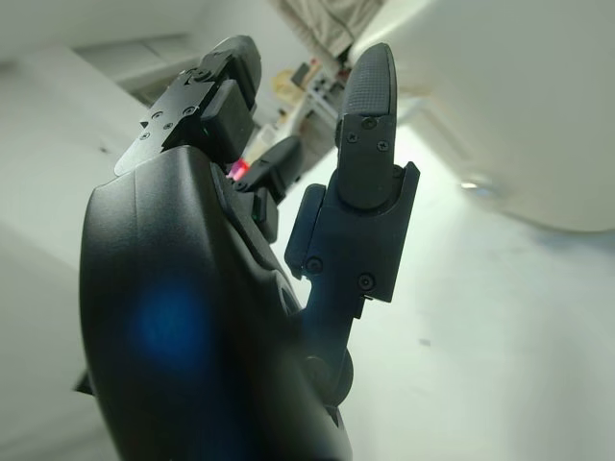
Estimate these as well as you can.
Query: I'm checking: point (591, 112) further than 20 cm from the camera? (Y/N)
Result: N.
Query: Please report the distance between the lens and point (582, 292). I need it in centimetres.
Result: About 14.5 cm.
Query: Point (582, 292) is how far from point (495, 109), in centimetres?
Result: About 10.7 cm.
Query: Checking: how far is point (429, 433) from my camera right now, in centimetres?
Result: About 16.5 cm.
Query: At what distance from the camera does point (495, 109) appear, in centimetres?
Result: About 12.8 cm.
